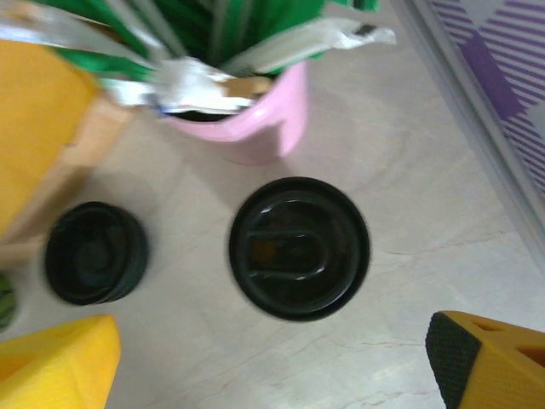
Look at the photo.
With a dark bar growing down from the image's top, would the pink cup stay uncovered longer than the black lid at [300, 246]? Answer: no
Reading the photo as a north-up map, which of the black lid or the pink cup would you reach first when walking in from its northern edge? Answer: the pink cup
